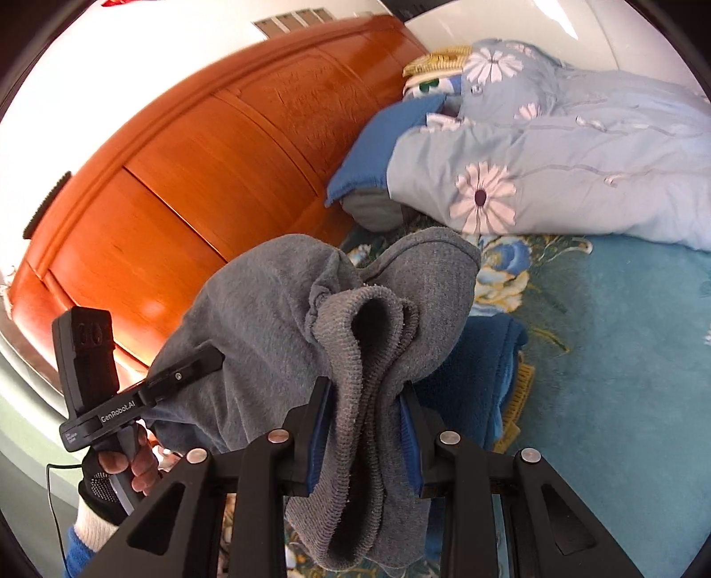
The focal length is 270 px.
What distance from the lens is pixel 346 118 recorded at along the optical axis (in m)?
0.60

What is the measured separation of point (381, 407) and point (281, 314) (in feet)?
0.26

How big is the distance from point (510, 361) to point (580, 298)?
19.8cm

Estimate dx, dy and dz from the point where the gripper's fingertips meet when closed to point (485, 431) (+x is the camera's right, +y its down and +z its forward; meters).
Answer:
(0.068, 0.029, 0.001)

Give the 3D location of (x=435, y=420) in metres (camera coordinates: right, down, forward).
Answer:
(0.027, 0.038, 0.089)

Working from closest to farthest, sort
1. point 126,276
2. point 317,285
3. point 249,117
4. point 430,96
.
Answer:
point 317,285, point 126,276, point 249,117, point 430,96

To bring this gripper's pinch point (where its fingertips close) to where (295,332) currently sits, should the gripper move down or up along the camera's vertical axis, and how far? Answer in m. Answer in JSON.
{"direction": "up", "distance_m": 0.026}

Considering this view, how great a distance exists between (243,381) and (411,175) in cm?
41.0

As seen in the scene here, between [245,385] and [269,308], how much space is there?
2.06 inches

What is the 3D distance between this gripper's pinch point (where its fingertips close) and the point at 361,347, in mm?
27

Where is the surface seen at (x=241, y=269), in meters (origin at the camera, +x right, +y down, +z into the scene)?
(-0.091, -0.033, 0.193)

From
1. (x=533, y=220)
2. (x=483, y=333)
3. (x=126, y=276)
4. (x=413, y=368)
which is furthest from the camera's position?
(x=126, y=276)

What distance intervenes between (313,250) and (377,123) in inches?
22.86

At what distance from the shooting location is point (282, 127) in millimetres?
502

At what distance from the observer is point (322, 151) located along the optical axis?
57.8 centimetres

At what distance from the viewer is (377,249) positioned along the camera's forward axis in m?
0.55

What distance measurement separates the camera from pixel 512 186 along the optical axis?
34.0 cm

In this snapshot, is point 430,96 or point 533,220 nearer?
point 533,220

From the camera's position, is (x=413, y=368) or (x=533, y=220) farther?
(x=533, y=220)

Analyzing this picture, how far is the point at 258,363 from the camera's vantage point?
0.16 meters

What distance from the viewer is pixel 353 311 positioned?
0.11 metres

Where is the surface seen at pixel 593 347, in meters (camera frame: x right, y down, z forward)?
(0.243, 0.036, 0.206)

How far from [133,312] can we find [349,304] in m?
0.49

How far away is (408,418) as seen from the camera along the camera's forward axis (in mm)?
89

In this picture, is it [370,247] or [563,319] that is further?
[370,247]

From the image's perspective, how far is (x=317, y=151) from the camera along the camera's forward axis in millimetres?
571

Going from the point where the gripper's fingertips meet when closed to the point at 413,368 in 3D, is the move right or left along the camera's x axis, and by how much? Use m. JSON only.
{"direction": "right", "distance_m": 0.021}
